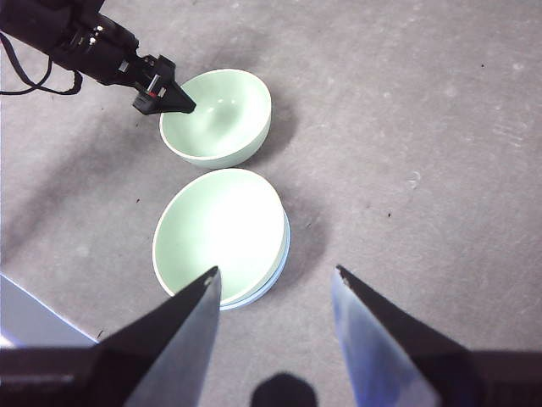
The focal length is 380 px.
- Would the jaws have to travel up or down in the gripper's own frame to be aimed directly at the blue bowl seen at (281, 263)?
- For pointing at the blue bowl seen at (281, 263), the required vertical shift in the end effector's frame is down.
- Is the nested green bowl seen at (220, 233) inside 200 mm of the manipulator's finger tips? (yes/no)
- no
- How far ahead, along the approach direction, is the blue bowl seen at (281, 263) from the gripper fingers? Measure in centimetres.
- 20.1 cm or so.
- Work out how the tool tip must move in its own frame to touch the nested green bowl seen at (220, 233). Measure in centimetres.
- It's 6.1 cm to the left, 10.8 cm down and 25.6 cm forward.
